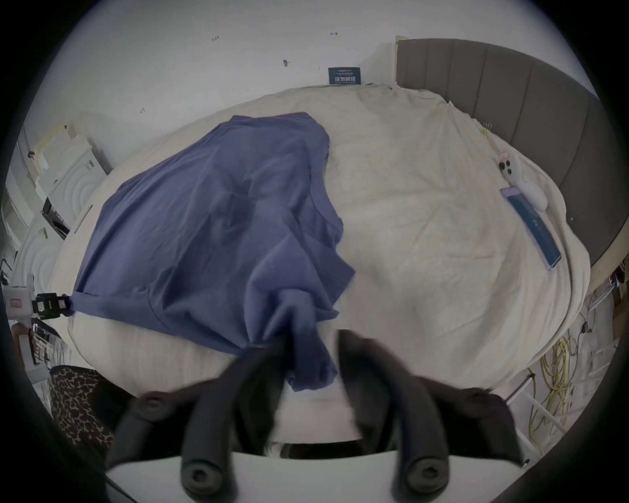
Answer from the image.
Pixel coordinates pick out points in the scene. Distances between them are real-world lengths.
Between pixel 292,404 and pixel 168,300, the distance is 0.162 metres.
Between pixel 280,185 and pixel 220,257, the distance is 0.113 metres.
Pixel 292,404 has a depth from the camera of 0.115 metres.
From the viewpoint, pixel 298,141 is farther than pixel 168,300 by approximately 0.116 metres.
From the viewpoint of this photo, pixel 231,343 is 0.148 metres away.
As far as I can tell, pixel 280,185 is 0.221 metres from the camera.
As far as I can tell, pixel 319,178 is 0.225 metres from the camera.
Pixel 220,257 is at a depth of 0.184 metres.
